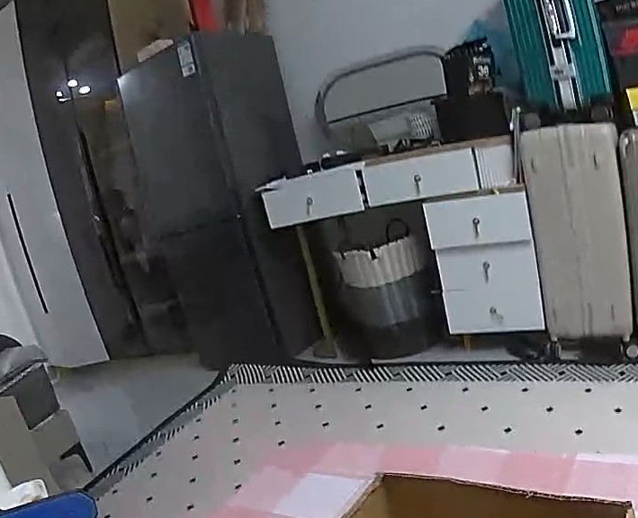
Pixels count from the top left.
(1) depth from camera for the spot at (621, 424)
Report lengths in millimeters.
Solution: 1478 millimeters
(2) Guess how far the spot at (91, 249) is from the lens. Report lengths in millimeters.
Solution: 3218 millimeters
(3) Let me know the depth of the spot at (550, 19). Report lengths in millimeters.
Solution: 1787 millimeters
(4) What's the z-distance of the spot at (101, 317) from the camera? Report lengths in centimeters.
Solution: 339.1 centimeters
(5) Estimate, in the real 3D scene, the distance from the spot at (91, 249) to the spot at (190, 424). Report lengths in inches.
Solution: 56.2 inches
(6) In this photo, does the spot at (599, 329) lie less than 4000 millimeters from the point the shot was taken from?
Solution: yes
